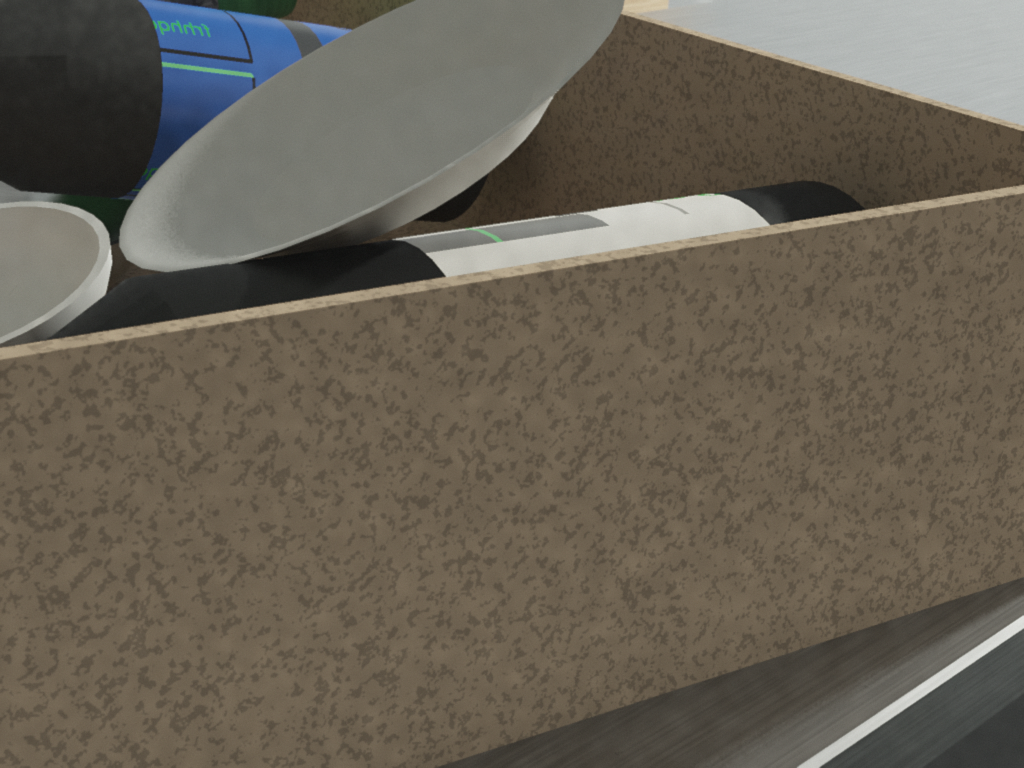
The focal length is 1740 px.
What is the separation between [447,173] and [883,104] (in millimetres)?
178

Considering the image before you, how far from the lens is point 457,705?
40.9 centimetres

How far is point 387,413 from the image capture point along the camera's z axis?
0.37 m

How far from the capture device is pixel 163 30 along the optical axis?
638mm

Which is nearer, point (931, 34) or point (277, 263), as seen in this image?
point (277, 263)

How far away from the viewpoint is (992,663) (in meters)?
0.48

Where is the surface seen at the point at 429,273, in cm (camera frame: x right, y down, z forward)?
(-2.3, -3.0, 47.6)

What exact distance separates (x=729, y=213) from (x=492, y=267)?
9.1 centimetres

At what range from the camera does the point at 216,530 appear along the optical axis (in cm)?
35.6

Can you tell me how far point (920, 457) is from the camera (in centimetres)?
46.9

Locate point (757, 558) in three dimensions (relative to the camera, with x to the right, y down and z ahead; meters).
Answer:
(0.063, 0.045, 0.448)

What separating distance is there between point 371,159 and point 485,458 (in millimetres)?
180

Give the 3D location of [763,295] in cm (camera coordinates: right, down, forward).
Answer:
(6.0, -2.1, 41.7)

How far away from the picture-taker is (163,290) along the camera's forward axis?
44.6 centimetres

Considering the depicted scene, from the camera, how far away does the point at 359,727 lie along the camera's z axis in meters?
0.40

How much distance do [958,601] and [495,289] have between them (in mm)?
199

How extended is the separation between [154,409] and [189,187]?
0.24 meters

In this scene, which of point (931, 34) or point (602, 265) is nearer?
point (602, 265)

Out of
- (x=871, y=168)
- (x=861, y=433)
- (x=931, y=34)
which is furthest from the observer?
(x=931, y=34)

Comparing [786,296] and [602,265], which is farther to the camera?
[786,296]

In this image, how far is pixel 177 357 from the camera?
1.109 ft

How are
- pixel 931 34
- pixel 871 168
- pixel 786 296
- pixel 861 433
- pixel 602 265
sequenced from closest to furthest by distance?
pixel 602 265 → pixel 786 296 → pixel 861 433 → pixel 871 168 → pixel 931 34

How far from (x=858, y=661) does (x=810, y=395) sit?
78 millimetres
